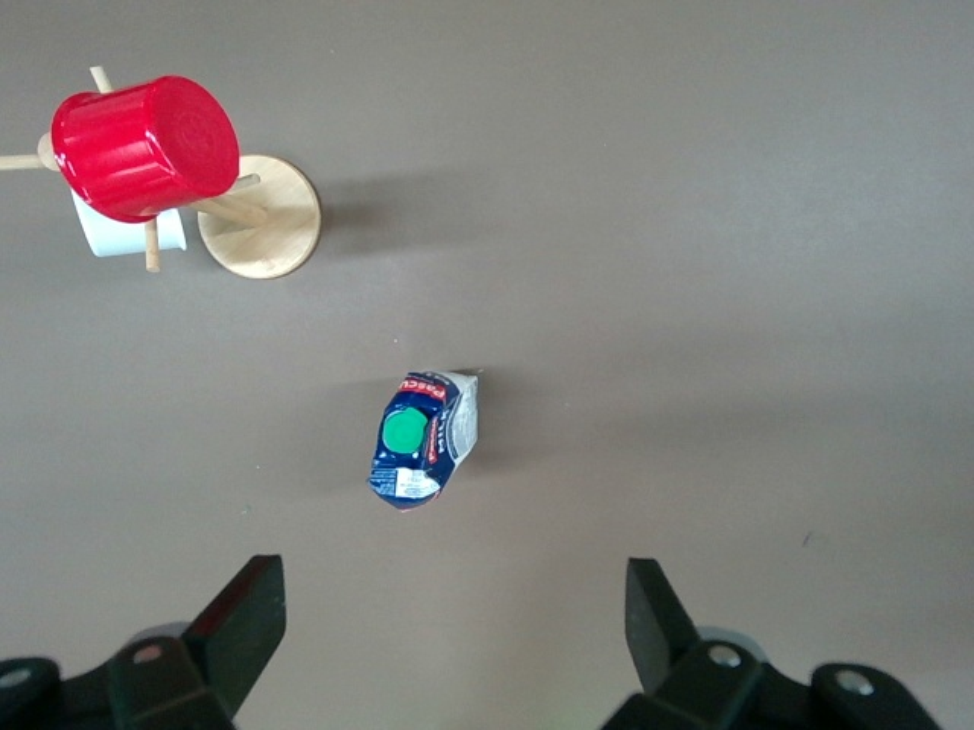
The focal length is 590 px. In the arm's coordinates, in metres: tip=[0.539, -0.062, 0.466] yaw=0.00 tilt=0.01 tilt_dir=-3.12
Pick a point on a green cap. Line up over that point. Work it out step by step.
Green cap: pixel (404, 429)
Where the gripper would land: (488, 390)
Error right in the picture ≈ -0.061 m
Error up in the picture ≈ -0.006 m
Picture right, in the arm's axes = (cos(yaw), sin(yaw)) = (cos(0.00), sin(0.00)) = (1.000, 0.000)
Picture up, in the arm's axes = (-sin(yaw), cos(yaw)) = (0.000, 1.000)
Move = error right · picture right + error up · picture up = -0.061 · (1.000, 0.000) + (-0.006) · (0.000, 1.000) = (-0.061, -0.006) m
Goal = tip + move = (0.539, -0.062) + (-0.061, -0.006) = (0.478, -0.068) m
Length of the move = √((-0.061)² + (-0.006)²) = 0.061 m
Lined up before the move (within 0.02 m)? 0.061 ≥ 0.02, so no
